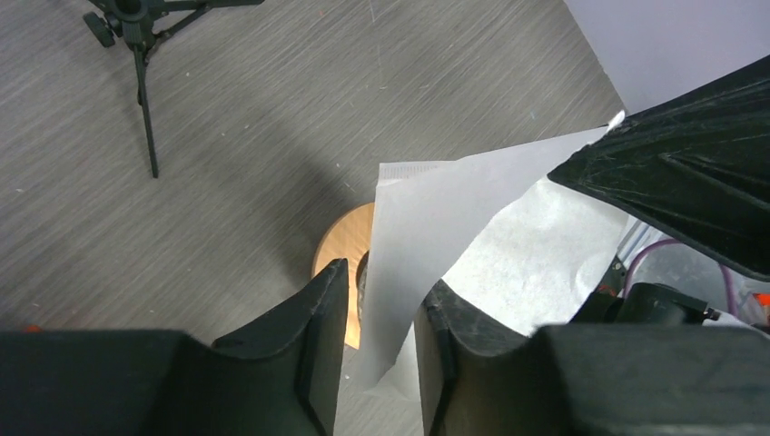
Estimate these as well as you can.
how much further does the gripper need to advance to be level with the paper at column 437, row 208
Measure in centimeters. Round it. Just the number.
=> 1
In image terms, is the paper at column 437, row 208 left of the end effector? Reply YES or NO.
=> NO
